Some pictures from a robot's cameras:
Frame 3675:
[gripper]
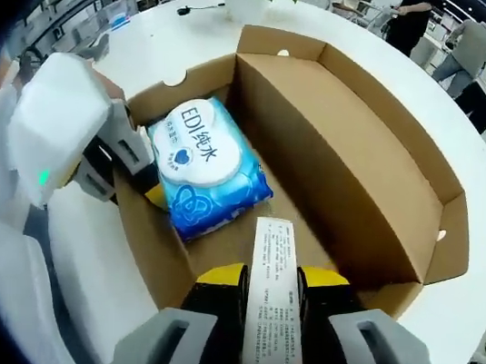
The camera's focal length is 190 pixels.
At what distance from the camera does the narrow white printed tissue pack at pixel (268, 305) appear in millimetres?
78 mm
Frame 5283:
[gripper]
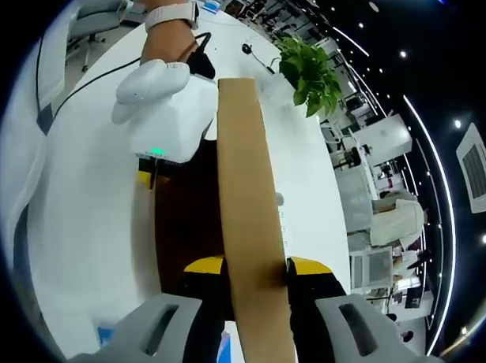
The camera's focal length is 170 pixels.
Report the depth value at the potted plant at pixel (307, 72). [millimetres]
477 mm
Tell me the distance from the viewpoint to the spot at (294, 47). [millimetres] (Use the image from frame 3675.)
213 mm
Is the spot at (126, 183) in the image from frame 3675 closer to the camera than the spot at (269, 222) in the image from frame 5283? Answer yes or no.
No
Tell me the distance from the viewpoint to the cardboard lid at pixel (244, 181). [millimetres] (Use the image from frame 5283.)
117 mm
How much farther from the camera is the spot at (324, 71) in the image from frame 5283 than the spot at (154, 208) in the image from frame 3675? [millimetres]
288 mm
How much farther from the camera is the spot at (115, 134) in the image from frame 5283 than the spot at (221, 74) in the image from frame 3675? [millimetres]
33 mm
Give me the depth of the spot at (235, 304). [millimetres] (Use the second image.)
84 mm
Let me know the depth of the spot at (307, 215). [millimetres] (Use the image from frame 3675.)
196 mm
